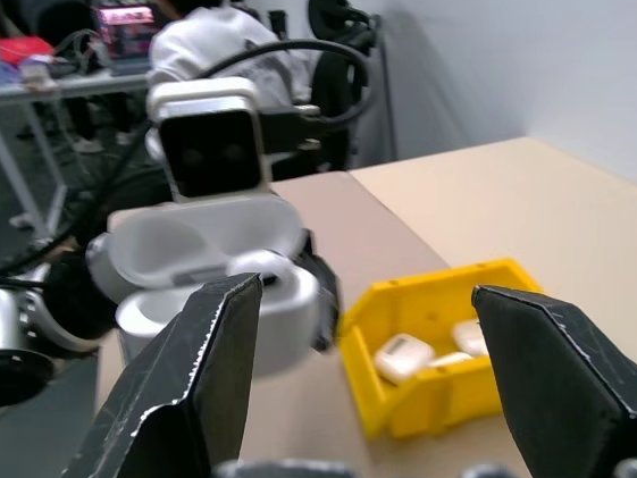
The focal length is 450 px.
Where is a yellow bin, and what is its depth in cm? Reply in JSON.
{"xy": [420, 307], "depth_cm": 40.2}
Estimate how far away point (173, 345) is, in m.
0.066
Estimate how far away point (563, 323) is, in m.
0.072
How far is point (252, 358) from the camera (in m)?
0.091
